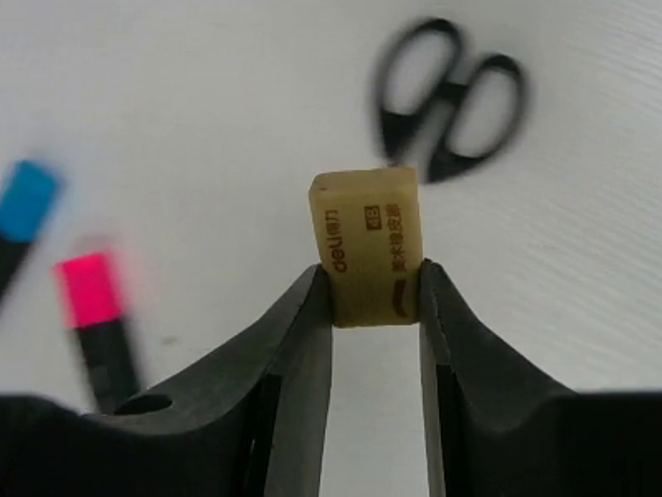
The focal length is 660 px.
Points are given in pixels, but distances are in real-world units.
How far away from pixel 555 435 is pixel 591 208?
237 mm

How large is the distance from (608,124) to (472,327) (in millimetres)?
177

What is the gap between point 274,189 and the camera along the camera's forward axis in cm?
29.6

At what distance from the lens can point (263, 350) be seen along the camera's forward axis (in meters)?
0.097

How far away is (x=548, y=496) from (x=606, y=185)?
23.5 centimetres

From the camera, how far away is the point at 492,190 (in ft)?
0.863

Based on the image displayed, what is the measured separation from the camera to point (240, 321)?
0.311 metres

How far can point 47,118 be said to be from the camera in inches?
13.06

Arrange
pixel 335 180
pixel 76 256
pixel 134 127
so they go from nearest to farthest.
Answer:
pixel 335 180
pixel 134 127
pixel 76 256

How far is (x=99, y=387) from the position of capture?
0.324 m

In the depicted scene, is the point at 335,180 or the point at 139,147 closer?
the point at 335,180

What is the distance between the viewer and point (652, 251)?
0.245 meters

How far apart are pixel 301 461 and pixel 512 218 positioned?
0.184m

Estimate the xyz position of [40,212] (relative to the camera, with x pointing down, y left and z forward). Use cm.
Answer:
(-1.8, 14.1, 33.3)

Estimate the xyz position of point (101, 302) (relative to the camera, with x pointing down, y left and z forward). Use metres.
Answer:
(0.025, 0.107, 0.321)

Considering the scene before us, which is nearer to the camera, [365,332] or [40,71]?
[365,332]

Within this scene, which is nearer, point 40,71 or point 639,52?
point 639,52

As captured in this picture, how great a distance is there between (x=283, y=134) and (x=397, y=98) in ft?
0.179

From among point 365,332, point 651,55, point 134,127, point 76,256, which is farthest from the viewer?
point 76,256

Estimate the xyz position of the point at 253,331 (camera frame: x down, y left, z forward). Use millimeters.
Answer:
(13, 12, 106)

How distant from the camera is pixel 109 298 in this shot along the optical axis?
324 millimetres

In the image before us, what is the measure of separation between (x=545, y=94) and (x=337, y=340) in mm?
139

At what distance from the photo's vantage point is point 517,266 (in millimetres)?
264
